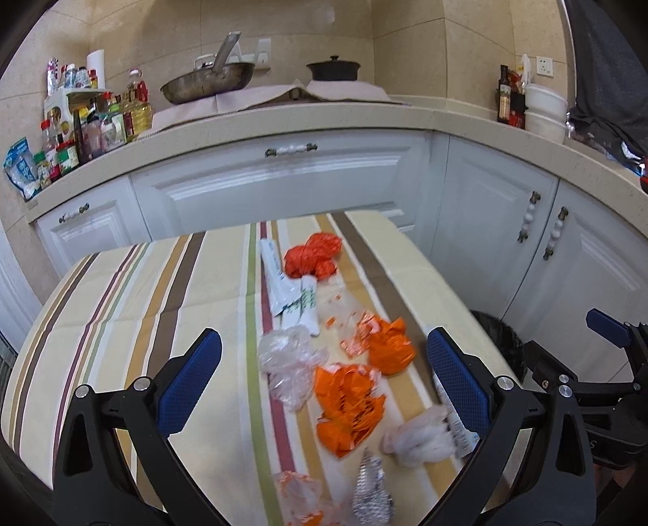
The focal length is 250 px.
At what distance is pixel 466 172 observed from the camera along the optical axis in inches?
21.88

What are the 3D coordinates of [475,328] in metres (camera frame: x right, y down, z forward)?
(0.178, 0.080, 0.250)

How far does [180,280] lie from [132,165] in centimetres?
32.2

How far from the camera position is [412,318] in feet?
0.895

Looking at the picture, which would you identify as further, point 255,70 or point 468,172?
point 255,70

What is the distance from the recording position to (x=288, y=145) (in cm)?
52.2

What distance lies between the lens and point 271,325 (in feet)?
0.900

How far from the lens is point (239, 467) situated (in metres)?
0.144

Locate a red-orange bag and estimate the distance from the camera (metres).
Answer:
[312,256], 0.320 metres

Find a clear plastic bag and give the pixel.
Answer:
(290, 364)

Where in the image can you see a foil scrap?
(370, 493)

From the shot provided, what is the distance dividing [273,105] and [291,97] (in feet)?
0.305

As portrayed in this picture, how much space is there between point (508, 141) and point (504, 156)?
53 millimetres

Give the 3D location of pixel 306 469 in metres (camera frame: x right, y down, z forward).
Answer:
(-0.015, 0.165, 0.146)

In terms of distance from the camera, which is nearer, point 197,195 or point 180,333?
point 180,333

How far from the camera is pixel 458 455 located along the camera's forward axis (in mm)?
136

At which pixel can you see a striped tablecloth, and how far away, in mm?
(134, 291), 323 mm

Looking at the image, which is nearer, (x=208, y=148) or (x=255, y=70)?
(x=208, y=148)

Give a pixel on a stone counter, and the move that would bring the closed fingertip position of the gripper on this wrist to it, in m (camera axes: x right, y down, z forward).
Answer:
(466, 121), offset (0.341, -0.372, 0.334)

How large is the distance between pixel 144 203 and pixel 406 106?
700 millimetres

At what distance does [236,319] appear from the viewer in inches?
11.08

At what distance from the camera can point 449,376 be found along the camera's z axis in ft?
0.275

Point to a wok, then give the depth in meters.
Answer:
(207, 83), 0.505 meters
